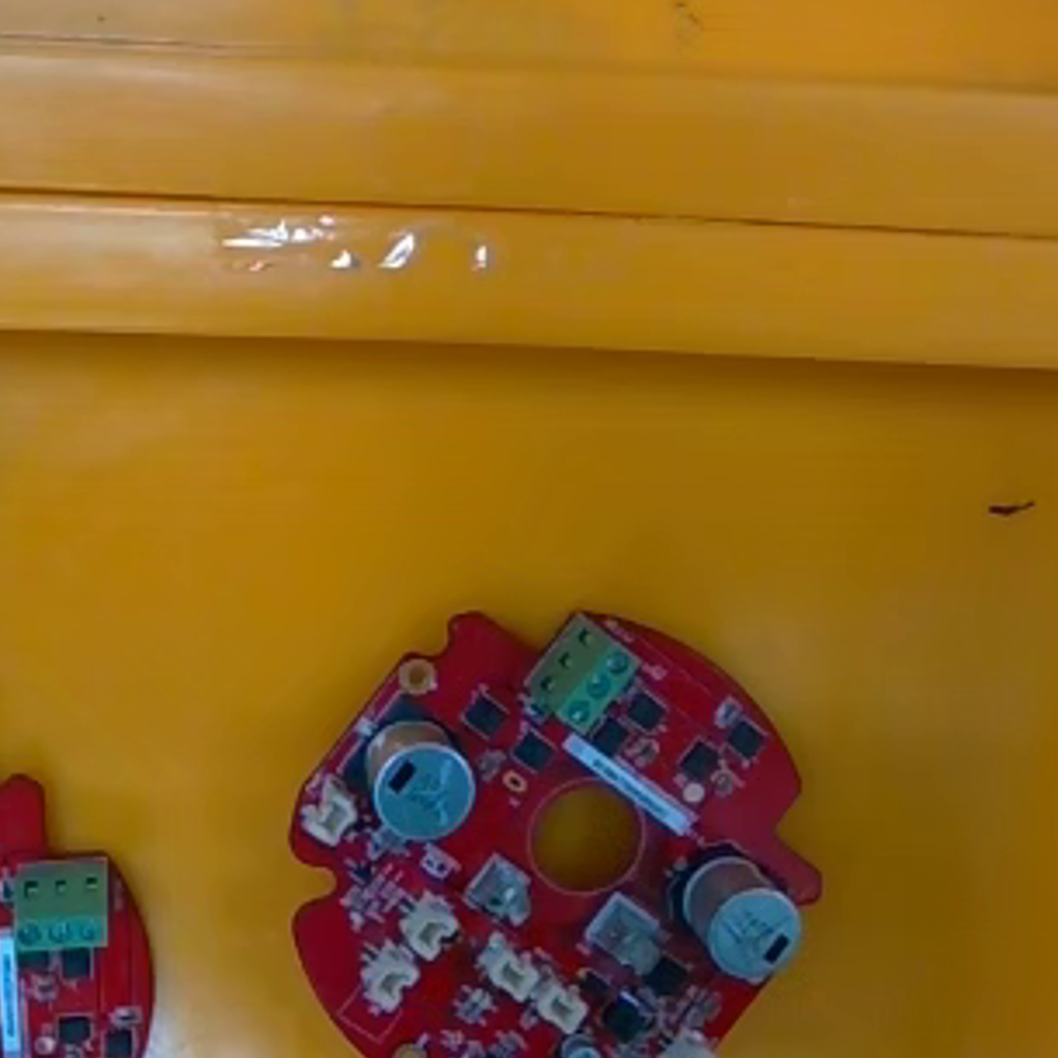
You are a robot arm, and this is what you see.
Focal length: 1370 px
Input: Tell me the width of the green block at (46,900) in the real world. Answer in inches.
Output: 0.6
